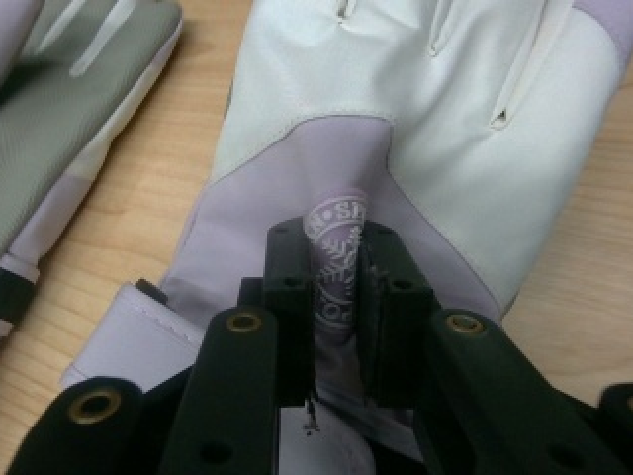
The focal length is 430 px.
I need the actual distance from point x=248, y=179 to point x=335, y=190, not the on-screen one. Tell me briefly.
Point x=248, y=179 and point x=335, y=190 sit about 2.7 centimetres from each other.
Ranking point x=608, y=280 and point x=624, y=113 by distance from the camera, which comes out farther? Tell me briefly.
Of point x=608, y=280 and point x=624, y=113, the more remote from the camera is point x=624, y=113.
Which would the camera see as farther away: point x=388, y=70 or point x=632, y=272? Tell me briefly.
Of point x=388, y=70 and point x=632, y=272, the one farther from the camera is point x=632, y=272.
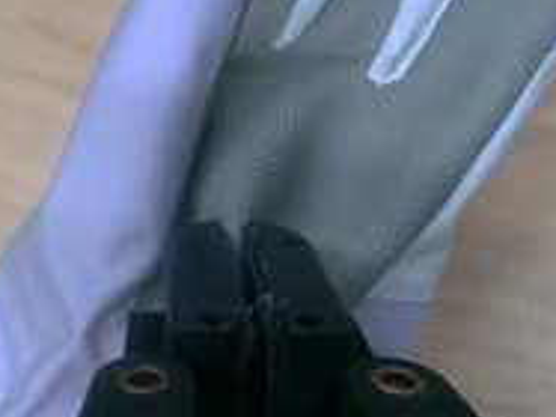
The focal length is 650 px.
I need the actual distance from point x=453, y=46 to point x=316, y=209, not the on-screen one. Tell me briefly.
Point x=453, y=46 and point x=316, y=209 sit about 3.9 centimetres from each other.
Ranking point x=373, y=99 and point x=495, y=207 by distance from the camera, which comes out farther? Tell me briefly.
Of point x=373, y=99 and point x=495, y=207, the more remote from the camera is point x=495, y=207.
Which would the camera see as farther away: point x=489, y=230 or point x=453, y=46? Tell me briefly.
Of point x=489, y=230 and point x=453, y=46, the one farther from the camera is point x=489, y=230.
